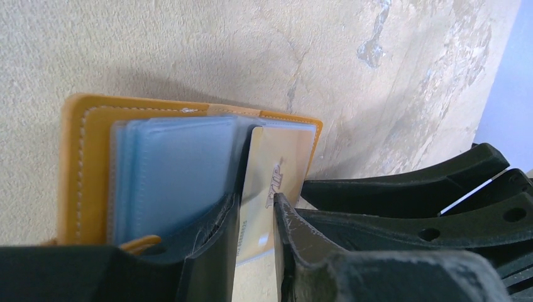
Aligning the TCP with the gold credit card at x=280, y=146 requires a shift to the right.
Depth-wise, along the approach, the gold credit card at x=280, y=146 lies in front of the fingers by 27 mm.
